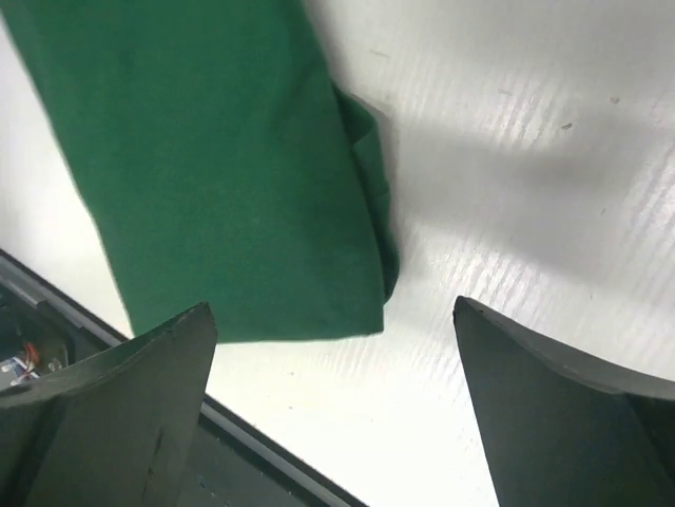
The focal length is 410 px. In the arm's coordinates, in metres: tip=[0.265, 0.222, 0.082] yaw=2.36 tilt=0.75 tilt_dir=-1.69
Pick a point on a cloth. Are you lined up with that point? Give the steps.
Cloth: pixel (228, 173)
Where the gripper would land if lowered straight down: (407, 256)
Offset right in the image ~ -0.098 m
Offset up in the image ~ 0.038 m
Image right, in the arm's axes = (cos(yaw), sin(yaw)) = (cos(2.36), sin(2.36)) = (-0.710, 0.704)
Image up, in the arm's axes = (-sin(yaw), cos(yaw)) = (-0.704, -0.710)
Move = offset right * image right + offset up * image up = -0.098 * (-0.710, 0.704) + 0.038 * (-0.704, -0.710) = (0.043, -0.096) m
New position = tip + move = (0.265, 0.222) + (0.043, -0.096) = (0.308, 0.126) m
Distance to move = sqrt(0.043**2 + (-0.096)**2) = 0.105 m
Lined up (within 0.02 m)? 0.105 >= 0.02, so no
